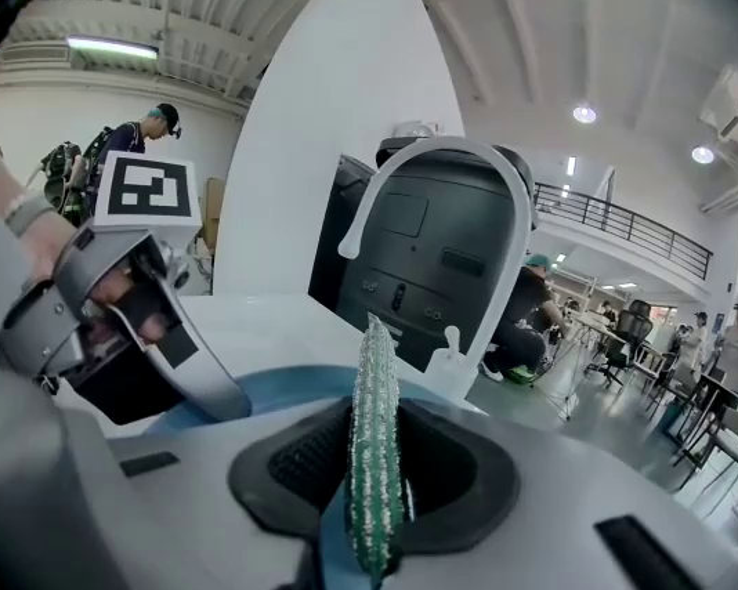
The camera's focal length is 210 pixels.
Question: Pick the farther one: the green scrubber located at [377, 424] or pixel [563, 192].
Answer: Pixel [563, 192], by depth.

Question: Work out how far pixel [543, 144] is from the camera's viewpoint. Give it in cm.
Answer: The camera is 333.4 cm from pixel [543, 144].

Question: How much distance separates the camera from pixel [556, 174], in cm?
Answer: 364.7 cm, roughly.

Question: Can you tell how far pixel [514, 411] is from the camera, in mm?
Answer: About 1117 mm from the camera.

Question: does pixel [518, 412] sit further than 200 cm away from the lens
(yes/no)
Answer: No

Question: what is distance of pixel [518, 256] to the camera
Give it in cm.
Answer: 17.0 cm from the camera.

